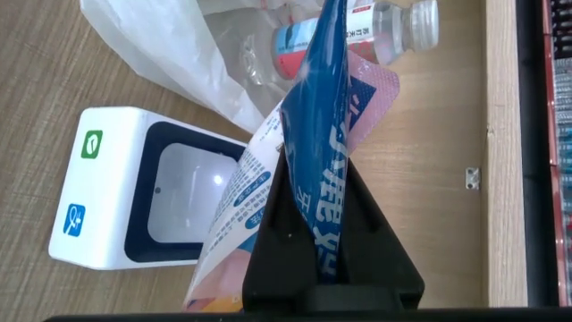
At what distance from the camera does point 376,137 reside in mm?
417

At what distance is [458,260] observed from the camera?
1.092 ft

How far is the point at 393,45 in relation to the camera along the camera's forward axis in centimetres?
28.2

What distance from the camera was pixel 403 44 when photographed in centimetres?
28.7

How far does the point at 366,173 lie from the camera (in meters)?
0.416

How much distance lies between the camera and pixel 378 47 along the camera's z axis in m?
0.274

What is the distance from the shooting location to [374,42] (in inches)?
10.60

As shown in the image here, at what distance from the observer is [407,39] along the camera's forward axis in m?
0.283

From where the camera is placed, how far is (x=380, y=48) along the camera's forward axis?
275 millimetres
